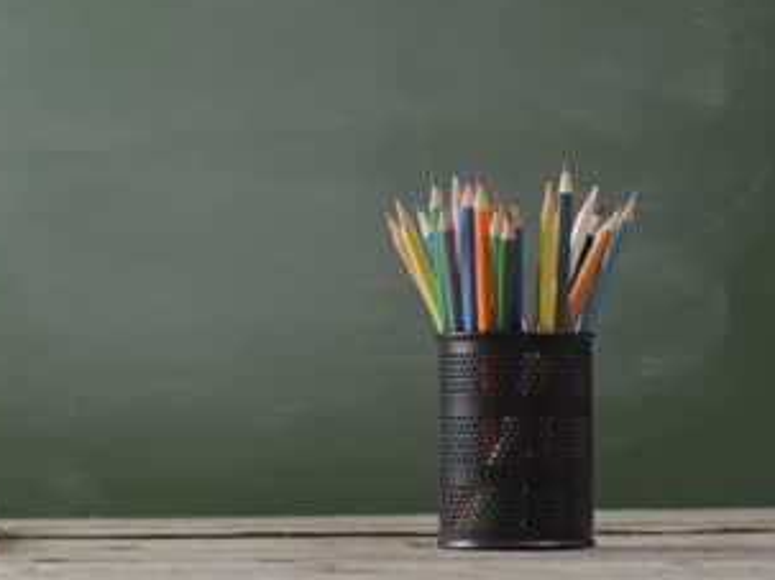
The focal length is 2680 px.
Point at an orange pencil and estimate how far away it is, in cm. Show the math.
Location: (484, 259)
Edges: (479, 177), (487, 330)
Apparent size = √((487 − 479)² + (330 − 177)²) = 153 px
Real size ≈ 7.2 cm
Depth = focal length × real size / apparent size = 2680 × 7.2 / 153 = 126.1 cm
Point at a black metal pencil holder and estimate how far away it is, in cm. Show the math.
Location: (515, 440)
Edges: (515, 333), (517, 548)
Apparent size = √((517 − 515)² + (548 − 333)²) = 215 px
Real size ≈ 10.0 cm
Depth = focal length × real size / apparent size = 2680 × 10.0 / 215 = 124.7 cm
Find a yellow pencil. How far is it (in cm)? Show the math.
Location: (548, 264)
Edges: (548, 182), (548, 330)
Apparent size = 330 − 182 = 148 px
Real size ≈ 7.0 cm
Depth = focal length × real size / apparent size = 2680 × 7.0 / 148 = 126.8 cm
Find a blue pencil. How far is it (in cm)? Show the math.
Location: (466, 272)
Edges: (464, 205), (469, 330)
Apparent size = √((469 − 464)² + (330 − 205)²) = 125 px
Real size ≈ 5.9 cm
Depth = focal length × real size / apparent size = 2680 × 5.9 / 125 = 126.5 cm
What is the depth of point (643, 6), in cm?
159.0
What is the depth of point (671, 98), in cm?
158.8
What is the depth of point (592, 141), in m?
1.580
